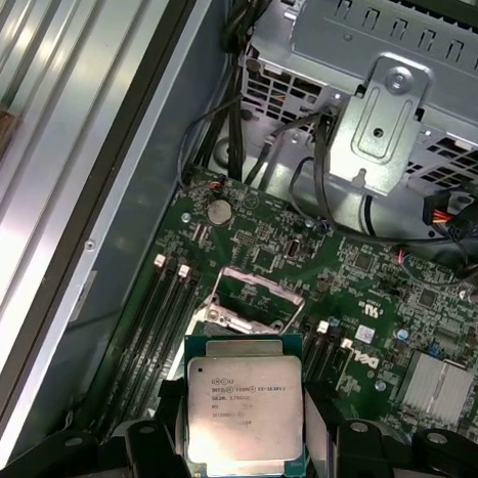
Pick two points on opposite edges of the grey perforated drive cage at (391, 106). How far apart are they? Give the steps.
Actual size ~ 12.2 cm
Endpoints: (364, 185), (426, 10)
Apparent size = sqrt((426 - 364)**2 + (185 - 10)**2) = 186 px
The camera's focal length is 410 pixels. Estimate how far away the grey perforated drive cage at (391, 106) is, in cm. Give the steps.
Distance from the camera = focal length * actual size / apparent size = 410 * 12.2 / 186 = 26.9 cm
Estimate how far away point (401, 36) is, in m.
0.257
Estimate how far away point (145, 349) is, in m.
0.324
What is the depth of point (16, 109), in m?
0.366
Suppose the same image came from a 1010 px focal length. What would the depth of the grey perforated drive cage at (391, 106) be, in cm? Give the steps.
Distance from the camera = focal length * actual size / apparent size = 1010 * 12.2 / 186 = 66.2 cm
